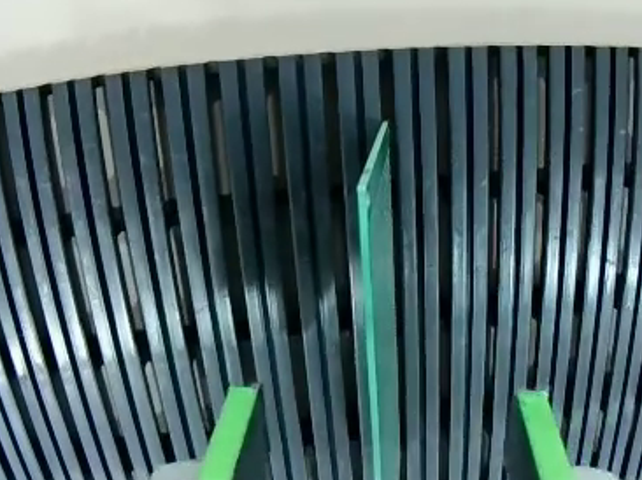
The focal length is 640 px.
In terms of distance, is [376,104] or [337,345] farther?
[337,345]

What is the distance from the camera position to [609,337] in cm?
20.7

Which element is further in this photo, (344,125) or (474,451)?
(474,451)

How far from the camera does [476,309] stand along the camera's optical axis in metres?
0.194

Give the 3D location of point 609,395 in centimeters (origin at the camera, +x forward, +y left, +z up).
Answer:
(21.2, -10.7, -5.8)

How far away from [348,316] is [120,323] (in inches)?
2.77

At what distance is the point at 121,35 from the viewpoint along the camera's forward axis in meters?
0.179

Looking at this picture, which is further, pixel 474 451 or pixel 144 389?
pixel 474 451

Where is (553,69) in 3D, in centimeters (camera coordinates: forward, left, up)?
(17.2, -6.8, 5.1)

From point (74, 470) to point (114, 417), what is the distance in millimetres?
27

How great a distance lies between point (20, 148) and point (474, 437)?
0.176 meters

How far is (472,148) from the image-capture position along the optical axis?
17.9 centimetres

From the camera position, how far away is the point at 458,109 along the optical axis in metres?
0.174

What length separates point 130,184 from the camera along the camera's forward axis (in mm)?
171

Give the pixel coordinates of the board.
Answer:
[374,316]

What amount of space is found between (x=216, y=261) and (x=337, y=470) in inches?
3.47

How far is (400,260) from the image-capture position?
18.7 cm

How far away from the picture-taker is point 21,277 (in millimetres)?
177
